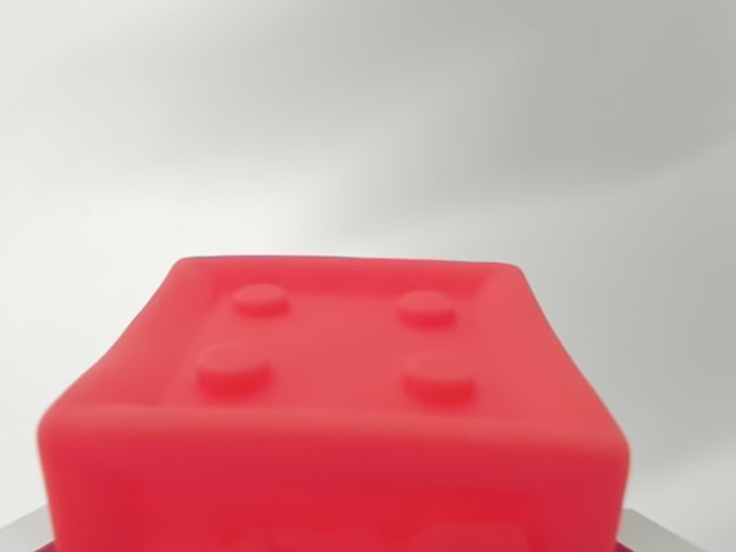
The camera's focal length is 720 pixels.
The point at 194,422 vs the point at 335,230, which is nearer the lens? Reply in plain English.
Measured from the camera, the closer of the point at 194,422 and the point at 335,230 is the point at 194,422.

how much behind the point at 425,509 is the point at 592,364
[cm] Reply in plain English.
Relative to the point at 425,509, the point at 592,364 is further back by 18.6 cm.

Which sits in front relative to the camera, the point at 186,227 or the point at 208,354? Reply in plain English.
In the comparison between the point at 186,227 and the point at 208,354, the closer to the camera is the point at 208,354.

